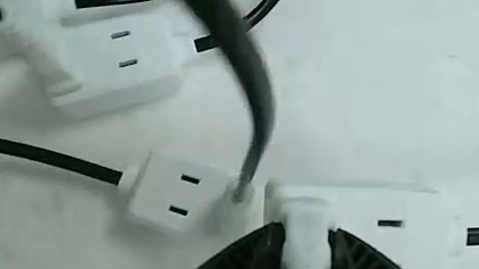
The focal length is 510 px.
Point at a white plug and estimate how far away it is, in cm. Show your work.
Location: (176, 194)
Endpoints: (120, 184), (250, 210)
Size in the image = sqrt((250 - 120)^2 + (210 - 184)^2) = 133 px
Actual size: about 5.1 cm
Depth = focal length * actual size / size in the image = 510 * 5.1 / 133 = 19.6 cm
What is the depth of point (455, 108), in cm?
22.6
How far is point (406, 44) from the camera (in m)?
0.23
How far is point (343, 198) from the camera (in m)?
0.15
